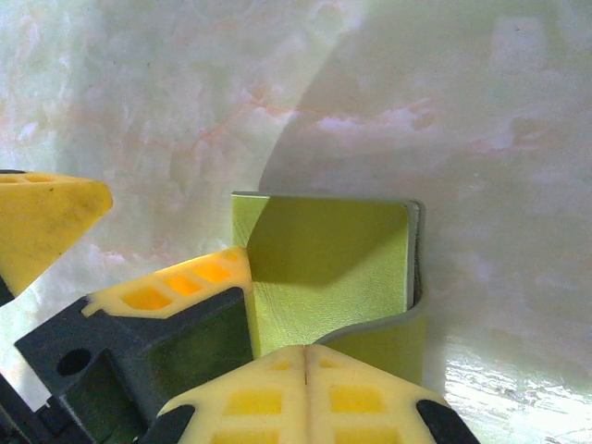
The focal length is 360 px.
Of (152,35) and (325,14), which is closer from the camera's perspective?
(325,14)

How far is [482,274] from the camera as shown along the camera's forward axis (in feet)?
0.363

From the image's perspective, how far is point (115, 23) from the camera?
19.0cm

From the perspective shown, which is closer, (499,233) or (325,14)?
(499,233)

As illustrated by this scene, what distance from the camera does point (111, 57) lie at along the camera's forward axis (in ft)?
0.637

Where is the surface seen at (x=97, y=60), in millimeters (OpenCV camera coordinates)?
(-113, -91, 201)

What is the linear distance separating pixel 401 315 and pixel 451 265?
0.081 ft

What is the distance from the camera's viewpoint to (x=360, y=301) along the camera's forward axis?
115 millimetres

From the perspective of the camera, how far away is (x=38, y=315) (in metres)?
0.264

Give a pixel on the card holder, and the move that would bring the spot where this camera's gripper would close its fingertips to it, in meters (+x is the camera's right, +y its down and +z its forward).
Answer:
[324, 260], offset (0.007, -0.024, 0.026)

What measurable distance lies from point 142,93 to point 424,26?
0.456 ft

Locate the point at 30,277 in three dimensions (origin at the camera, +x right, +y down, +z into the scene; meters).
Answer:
(-0.124, 0.025, 0.165)

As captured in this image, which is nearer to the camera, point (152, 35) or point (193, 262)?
point (193, 262)

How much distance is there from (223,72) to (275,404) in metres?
0.136

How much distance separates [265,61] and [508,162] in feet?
0.317

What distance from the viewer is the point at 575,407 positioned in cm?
10.1

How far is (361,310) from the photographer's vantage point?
0.376ft

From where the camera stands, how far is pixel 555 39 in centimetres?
9.7
